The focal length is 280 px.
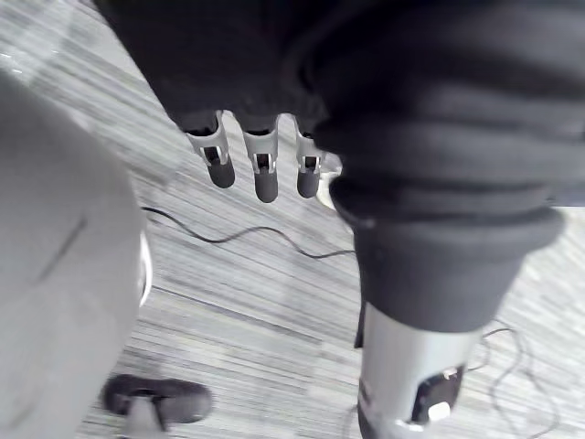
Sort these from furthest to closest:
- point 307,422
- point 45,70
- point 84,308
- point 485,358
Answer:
point 485,358, point 307,422, point 45,70, point 84,308

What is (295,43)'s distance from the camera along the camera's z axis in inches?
2.39

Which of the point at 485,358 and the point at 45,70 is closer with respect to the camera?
the point at 45,70

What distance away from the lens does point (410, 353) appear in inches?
3.14

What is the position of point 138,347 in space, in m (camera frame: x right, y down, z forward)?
(-0.306, 0.226, 0.525)

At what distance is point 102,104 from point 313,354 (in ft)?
2.31

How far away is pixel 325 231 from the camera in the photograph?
2.366 feet

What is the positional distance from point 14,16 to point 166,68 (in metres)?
0.73

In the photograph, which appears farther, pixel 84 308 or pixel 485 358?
pixel 485 358

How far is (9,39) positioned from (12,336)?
2.144ft

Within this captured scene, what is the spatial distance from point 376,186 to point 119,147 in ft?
2.04

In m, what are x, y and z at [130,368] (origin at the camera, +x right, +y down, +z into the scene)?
(-0.316, 0.259, 0.516)

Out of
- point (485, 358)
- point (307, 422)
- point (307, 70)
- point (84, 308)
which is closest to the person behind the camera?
point (307, 70)

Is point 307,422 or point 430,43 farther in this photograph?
point 307,422

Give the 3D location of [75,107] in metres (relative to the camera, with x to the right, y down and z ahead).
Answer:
(-0.424, -0.228, 0.520)

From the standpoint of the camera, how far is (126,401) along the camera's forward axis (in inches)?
19.12

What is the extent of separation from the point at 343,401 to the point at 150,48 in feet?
2.64

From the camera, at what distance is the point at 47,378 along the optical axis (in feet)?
0.52

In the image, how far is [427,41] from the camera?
0.05 meters

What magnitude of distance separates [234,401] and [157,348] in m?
0.20

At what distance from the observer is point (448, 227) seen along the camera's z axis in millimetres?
61

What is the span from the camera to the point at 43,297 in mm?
153

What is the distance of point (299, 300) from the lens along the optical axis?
67.4 cm
